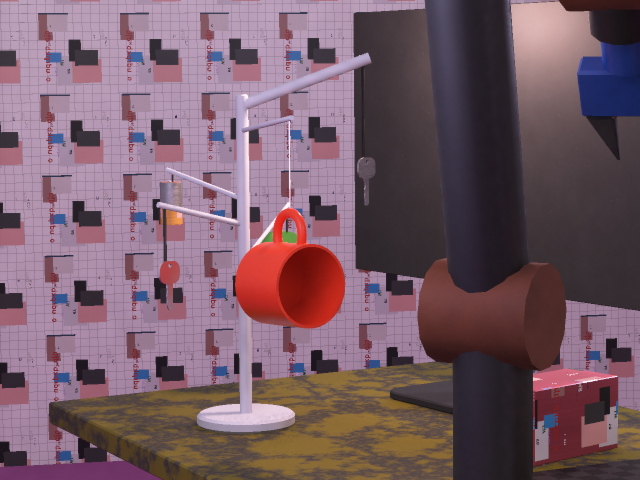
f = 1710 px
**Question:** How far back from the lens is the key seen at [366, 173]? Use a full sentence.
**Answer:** From the viewpoint of this photo, the key seen at [366, 173] is 1.94 metres away.

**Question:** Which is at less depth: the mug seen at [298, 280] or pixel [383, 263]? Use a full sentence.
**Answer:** Between the mug seen at [298, 280] and pixel [383, 263], the one closer to the camera is the mug seen at [298, 280].

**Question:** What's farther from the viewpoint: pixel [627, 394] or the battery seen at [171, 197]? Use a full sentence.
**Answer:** In terms of distance to the camera, between pixel [627, 394] and the battery seen at [171, 197] the larger belongs to pixel [627, 394].

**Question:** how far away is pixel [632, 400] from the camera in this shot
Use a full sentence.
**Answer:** Seen from the camera, pixel [632, 400] lies at a depth of 5.40 metres.

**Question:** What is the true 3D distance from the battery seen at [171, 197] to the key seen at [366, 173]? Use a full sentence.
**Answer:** Measured point to point, the battery seen at [171, 197] and the key seen at [366, 173] are 0.23 metres apart.

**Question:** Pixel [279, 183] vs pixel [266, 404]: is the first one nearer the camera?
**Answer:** No.

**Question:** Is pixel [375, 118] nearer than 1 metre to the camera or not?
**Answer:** No.

